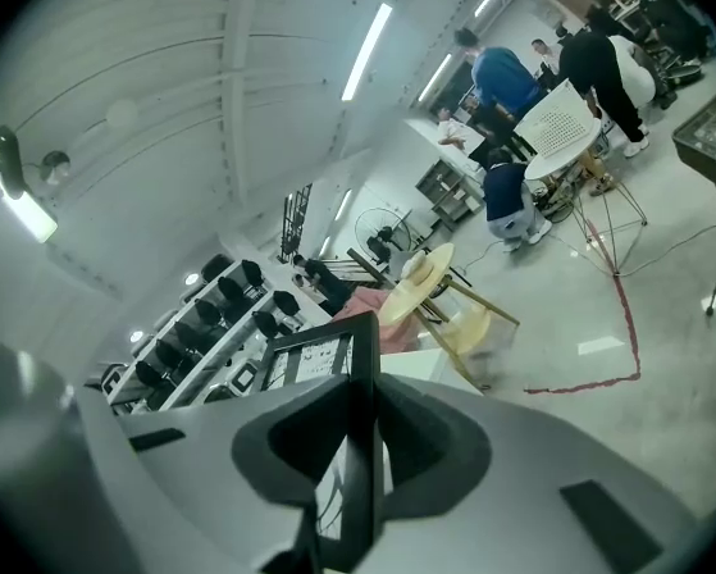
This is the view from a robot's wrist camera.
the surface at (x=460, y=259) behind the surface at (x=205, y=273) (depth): 1.06 m
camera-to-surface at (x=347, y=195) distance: 4.50 m
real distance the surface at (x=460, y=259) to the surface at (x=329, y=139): 2.91 m
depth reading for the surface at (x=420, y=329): 2.13 m
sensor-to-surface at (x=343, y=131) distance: 2.70 m
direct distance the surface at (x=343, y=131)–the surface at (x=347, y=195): 1.83 m
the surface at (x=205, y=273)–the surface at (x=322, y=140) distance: 2.69 m
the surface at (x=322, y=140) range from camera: 2.68 m
